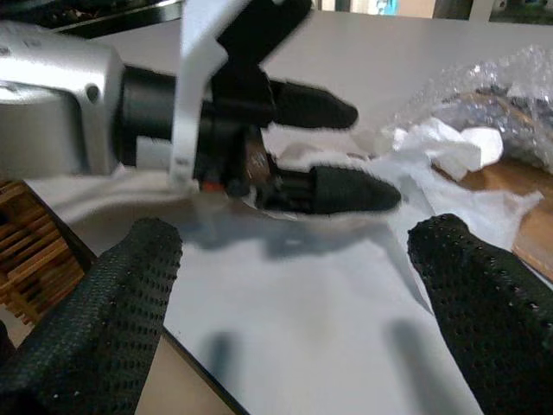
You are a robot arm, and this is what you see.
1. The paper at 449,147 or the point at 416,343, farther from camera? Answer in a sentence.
Checking the paper at 449,147 against the point at 416,343, the farther from the camera turns out to be the paper at 449,147.
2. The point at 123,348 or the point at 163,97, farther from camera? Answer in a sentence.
Checking the point at 123,348 against the point at 163,97, the farther from the camera turns out to be the point at 163,97.
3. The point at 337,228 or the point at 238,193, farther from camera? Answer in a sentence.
Checking the point at 337,228 against the point at 238,193, the farther from the camera turns out to be the point at 337,228.
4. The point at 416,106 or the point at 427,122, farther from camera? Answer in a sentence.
Checking the point at 416,106 against the point at 427,122, the farther from the camera turns out to be the point at 416,106.
